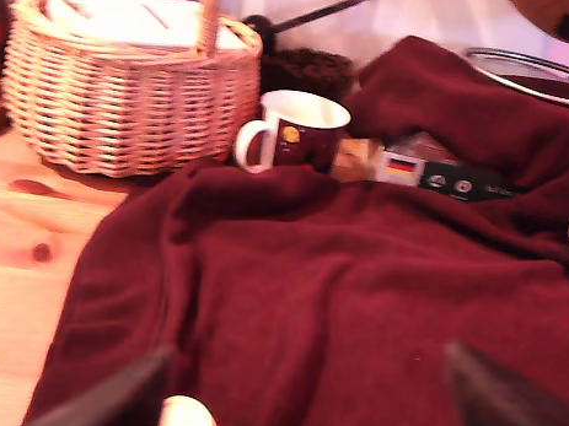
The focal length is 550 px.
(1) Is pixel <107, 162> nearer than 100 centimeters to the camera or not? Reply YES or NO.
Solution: YES.
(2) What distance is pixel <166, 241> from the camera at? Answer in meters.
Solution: 0.402
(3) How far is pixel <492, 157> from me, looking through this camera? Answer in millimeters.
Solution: 509
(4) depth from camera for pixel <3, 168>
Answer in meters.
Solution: 0.471
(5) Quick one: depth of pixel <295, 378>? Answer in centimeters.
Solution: 32.4
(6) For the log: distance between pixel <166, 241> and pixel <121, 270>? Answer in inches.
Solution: 1.6
